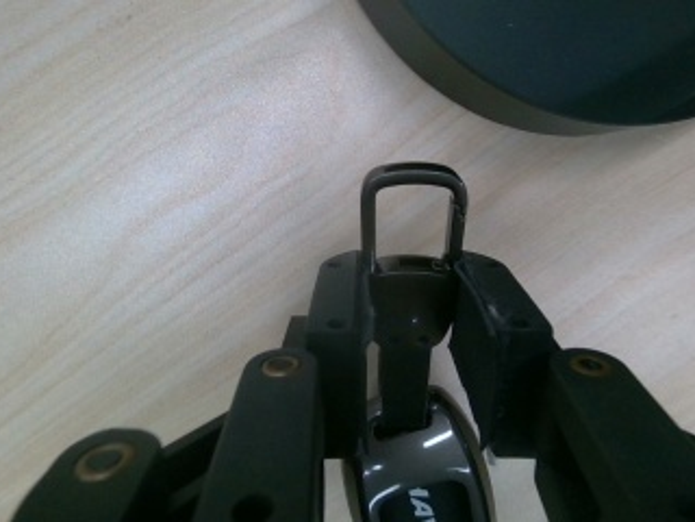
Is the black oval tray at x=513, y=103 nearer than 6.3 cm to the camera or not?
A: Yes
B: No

B: No

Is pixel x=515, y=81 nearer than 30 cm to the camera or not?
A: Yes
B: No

A: Yes

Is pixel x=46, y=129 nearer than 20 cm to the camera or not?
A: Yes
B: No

A: Yes

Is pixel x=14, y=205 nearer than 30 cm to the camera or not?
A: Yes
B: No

A: Yes

